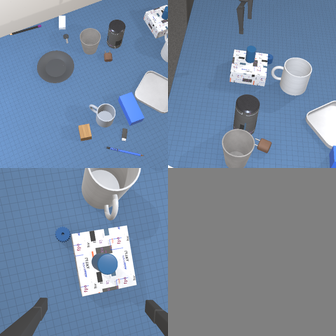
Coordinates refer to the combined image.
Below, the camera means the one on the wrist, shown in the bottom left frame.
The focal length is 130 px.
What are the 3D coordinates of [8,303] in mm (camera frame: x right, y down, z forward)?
(-159, 108, 273)

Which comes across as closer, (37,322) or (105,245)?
(37,322)

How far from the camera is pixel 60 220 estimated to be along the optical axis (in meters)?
0.286

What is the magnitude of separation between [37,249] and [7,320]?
16.1 centimetres

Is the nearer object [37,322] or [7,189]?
[37,322]

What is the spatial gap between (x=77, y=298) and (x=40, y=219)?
192 mm

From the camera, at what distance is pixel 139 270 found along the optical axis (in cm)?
30.6

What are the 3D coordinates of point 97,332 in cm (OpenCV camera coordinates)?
(3.1, 18.4, 29.4)

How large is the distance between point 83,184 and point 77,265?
162 mm

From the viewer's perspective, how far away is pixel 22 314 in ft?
0.904

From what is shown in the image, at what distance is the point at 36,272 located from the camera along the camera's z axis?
0.279 meters

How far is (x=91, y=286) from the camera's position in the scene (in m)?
0.242

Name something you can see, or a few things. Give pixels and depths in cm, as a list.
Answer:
- cylinder [105,263]: 19.2 cm
- mug [109,180]: 29.4 cm
- gear [62,231]: 26.3 cm
- box [103,244]: 24.5 cm

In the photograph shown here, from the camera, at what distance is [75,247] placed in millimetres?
239

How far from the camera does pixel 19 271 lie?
0.903 feet

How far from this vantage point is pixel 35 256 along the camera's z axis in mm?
279

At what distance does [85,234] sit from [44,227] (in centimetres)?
9.9
